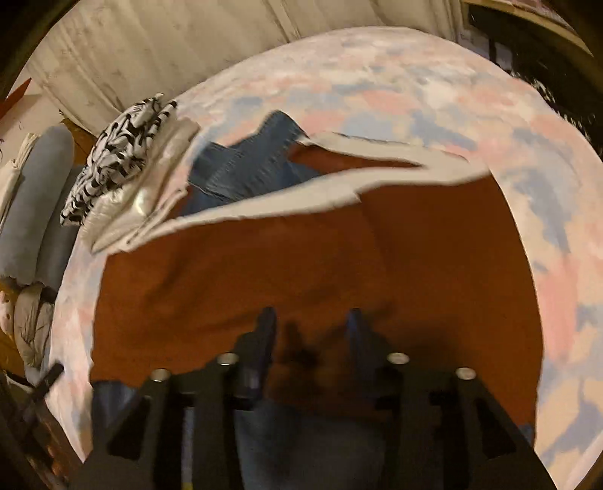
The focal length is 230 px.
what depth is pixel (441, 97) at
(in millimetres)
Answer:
277 mm
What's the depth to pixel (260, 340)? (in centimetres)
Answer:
9 cm
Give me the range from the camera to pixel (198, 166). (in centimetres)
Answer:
29 cm
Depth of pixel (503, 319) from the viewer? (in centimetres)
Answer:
13 cm
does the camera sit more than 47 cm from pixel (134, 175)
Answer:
No
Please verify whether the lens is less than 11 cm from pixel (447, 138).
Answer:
No
